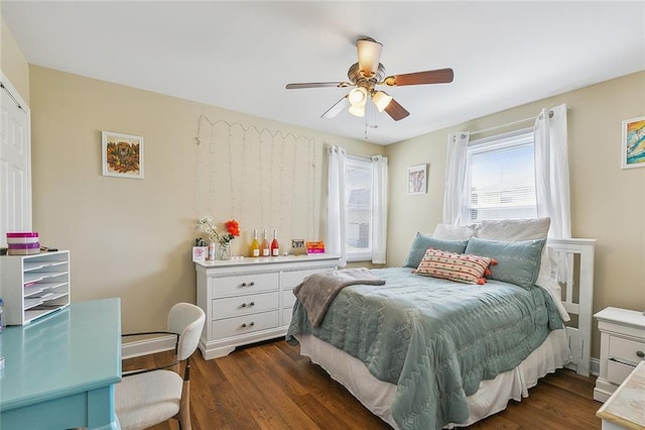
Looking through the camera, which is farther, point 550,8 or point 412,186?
point 412,186

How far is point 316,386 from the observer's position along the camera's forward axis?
7.40 feet

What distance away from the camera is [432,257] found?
2793 mm

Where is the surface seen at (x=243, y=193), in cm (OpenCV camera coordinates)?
(-93, -25, 337)

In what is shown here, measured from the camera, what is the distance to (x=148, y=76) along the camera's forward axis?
100 inches

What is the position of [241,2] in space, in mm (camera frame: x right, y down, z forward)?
(-474, -1240, 1683)

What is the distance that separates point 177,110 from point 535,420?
3913 mm

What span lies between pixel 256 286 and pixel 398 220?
2428mm

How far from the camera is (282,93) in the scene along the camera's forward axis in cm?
286

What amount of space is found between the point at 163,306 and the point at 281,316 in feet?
3.90

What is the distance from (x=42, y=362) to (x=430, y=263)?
8.74 ft

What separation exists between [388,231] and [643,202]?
2749mm

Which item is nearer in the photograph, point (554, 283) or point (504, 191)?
point (554, 283)

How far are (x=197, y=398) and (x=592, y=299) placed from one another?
10.8 feet

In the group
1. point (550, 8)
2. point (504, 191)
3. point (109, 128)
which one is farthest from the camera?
point (504, 191)

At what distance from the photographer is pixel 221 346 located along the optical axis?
2762 mm

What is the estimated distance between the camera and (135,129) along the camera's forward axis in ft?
9.09

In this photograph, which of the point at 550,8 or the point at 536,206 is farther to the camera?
the point at 536,206

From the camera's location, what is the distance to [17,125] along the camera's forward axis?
2.02 metres

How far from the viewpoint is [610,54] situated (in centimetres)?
213

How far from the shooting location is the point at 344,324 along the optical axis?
6.89ft

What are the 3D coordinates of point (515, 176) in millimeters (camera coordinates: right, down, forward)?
(2110, -424, 3148)

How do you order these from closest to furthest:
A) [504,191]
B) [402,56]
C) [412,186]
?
[402,56], [504,191], [412,186]
